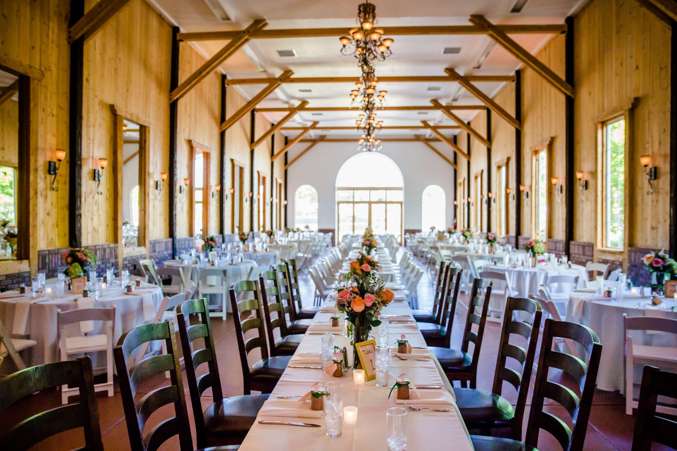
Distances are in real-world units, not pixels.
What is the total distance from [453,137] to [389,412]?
71.3 feet

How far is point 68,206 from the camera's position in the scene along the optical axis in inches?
251

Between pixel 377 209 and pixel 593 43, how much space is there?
15.1 m

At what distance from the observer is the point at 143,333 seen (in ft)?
6.36

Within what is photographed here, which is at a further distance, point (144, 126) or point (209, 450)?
point (144, 126)

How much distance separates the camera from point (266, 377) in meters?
3.04

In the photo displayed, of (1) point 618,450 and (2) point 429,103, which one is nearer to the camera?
(1) point 618,450

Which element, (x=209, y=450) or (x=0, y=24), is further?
(x=0, y=24)

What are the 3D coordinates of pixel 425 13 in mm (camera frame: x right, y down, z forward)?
(1643, -4003, 8359)

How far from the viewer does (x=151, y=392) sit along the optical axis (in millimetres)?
1859

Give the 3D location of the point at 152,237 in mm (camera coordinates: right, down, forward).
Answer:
(-3741, 241, 8914)

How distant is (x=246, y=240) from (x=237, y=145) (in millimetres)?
4238

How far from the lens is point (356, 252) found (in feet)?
32.2

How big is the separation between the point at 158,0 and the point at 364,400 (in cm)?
891

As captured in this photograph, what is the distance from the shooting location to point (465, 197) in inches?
778

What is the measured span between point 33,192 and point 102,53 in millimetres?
2749

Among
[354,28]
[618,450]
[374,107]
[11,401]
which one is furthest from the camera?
[374,107]

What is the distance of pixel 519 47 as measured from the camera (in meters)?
9.07

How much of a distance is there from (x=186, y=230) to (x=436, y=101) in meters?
9.40

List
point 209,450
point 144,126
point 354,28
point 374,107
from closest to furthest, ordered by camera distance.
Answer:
point 209,450, point 354,28, point 144,126, point 374,107

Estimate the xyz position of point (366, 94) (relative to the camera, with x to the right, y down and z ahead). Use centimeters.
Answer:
(59, -280, 947)

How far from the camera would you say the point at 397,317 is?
3.49 meters

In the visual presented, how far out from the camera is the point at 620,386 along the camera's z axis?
3.91m
